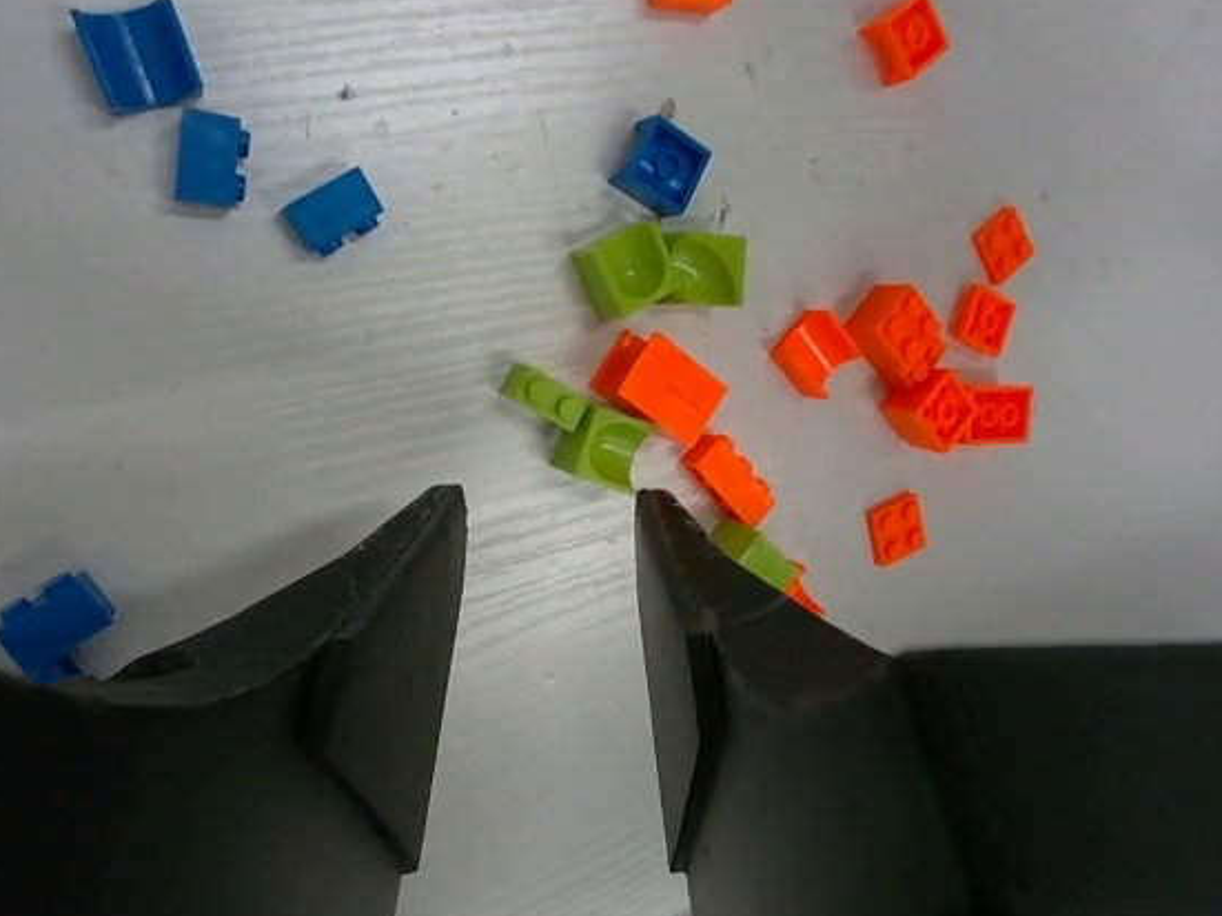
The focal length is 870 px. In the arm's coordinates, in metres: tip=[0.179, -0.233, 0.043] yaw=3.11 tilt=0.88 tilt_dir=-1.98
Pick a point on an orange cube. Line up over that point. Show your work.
Orange cube: at (932, 415)
Where the gripper would land: (490, 472)
Error right in the image ≈ 0.114 m
Error up in the image ≈ 0.008 m
Image right, in the arm's axes = (cos(yaw), sin(yaw)) = (cos(3.11), sin(3.11)) = (-1.000, 0.032)
Image up, in the arm's axes = (-sin(yaw), cos(yaw)) = (-0.032, -1.000)
Move = error right × image right + error up × image up = 0.114 × (-1.000, 0.032) + 0.008 × (-0.032, -1.000) = (-0.114, -0.004) m
Target = tip + move = (0.179, -0.233) + (-0.114, -0.004) = (0.065, -0.237) m
Length of the move = √((-0.114)² + (-0.004)²) = 0.114 m
Lined up already (within 0.02 m)? 0.114 ≥ 0.02, so no
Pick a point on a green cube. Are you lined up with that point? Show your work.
Green cube: at (597, 453)
Where the gripper would land: (490, 472)
Error right in the image ≈ 0.021 m
Error up in the image ≈ 0.004 m
Image right, in the arm's axes = (cos(yaw), sin(yaw)) = (cos(3.11), sin(3.11)) = (-1.000, 0.032)
Image up, in the arm's axes = (-sin(yaw), cos(yaw)) = (-0.032, -1.000)
Move = error right × image right + error up × image up = 0.021 × (-1.000, 0.032) + 0.004 × (-0.032, -1.000) = (-0.021, -0.003) m
Target = tip + move = (0.179, -0.233) + (-0.021, -0.003) = (0.158, -0.236) m
Length of the move = √((-0.021)² + (-0.003)²) = 0.021 m
Lined up (within 0.02 m)? 0.021 ≥ 0.02, so no
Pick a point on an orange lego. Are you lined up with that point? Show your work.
Orange lego: at (908, 38)
Where the gripper would land: (490, 472)
Error right in the image ≈ 0.103 m
Error up in the image ≈ 0.099 m
Image right, in the arm's axes = (cos(yaw), sin(yaw)) = (cos(3.11), sin(3.11)) = (-1.000, 0.032)
Image up, in the arm's axes = (-sin(yaw), cos(yaw)) = (-0.032, -1.000)
Move = error right × image right + error up × image up = 0.103 × (-1.000, 0.032) + 0.099 × (-0.032, -1.000) = (-0.106, -0.096) m
Target = tip + move = (0.179, -0.233) + (-0.106, -0.096) = (0.073, -0.329) m
Length of the move = √((-0.106)² + (-0.096)²) = 0.143 m
Lined up (within 0.02 m)? 0.143 ≥ 0.02, so no
